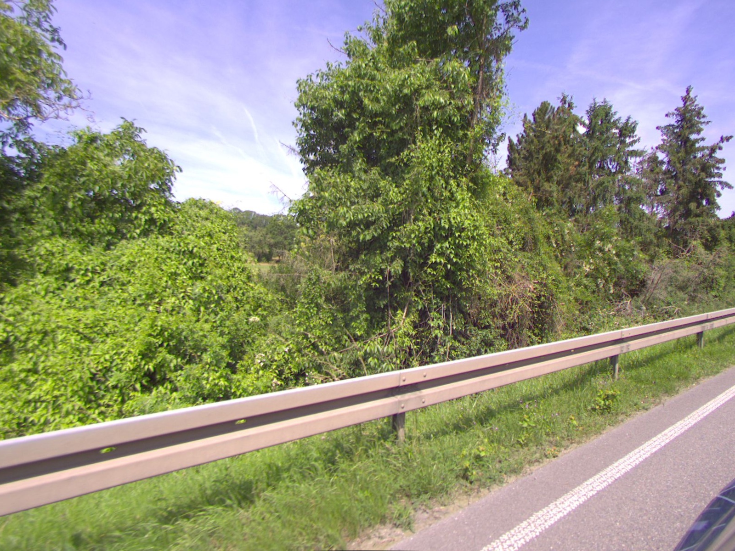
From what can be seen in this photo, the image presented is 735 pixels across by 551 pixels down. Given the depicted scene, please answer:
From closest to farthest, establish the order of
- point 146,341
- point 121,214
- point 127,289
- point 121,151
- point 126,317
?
point 146,341
point 126,317
point 127,289
point 121,214
point 121,151

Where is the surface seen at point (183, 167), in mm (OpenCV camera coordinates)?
(-3197, -1806, 7877)

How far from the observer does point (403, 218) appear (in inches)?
312

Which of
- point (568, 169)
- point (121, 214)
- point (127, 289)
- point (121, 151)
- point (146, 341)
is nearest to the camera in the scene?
point (146, 341)

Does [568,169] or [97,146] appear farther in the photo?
[568,169]

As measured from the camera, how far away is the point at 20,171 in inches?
305

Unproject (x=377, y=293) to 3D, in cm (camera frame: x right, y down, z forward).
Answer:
(19, 32, 828)

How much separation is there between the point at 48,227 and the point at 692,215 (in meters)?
28.5

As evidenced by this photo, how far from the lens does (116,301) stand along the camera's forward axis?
21.8 feet

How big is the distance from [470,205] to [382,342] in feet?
9.82

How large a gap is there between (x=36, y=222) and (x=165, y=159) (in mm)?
2110

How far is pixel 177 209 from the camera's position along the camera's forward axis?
25.4 feet

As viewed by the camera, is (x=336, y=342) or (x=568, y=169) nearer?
(x=336, y=342)

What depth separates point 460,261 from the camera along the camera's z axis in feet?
28.1

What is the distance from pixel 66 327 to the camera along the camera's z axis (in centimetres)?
616

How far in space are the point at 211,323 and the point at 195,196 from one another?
2595 millimetres

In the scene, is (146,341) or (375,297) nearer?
(146,341)

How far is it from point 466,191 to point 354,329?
305 centimetres

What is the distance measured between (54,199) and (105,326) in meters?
2.33

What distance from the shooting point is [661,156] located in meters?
28.2

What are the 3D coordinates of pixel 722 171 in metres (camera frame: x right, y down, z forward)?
(19.06, -5.36, 24.51)

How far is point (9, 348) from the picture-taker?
6330 millimetres

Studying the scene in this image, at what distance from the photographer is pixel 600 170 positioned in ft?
81.1
